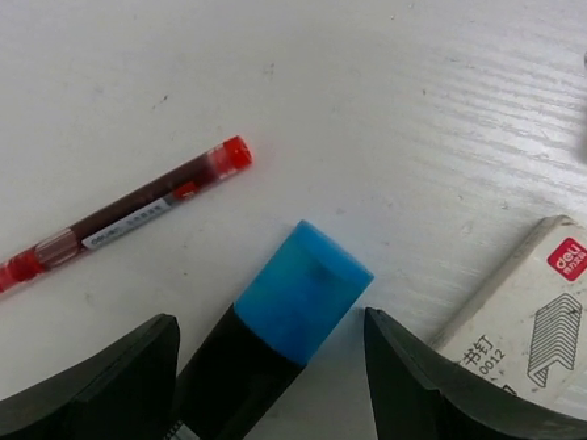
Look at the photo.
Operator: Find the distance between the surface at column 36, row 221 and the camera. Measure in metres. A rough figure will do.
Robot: The camera is 0.17 m from the surface at column 36, row 221.
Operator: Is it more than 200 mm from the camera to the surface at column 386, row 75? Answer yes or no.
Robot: no
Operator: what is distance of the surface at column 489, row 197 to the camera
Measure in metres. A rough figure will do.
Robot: I'd say 0.15 m.
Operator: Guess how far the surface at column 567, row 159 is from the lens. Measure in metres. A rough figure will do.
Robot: About 0.14 m.
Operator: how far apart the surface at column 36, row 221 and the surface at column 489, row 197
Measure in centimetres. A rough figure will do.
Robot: Roughly 14 cm.
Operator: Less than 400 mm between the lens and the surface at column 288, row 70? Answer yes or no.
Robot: yes
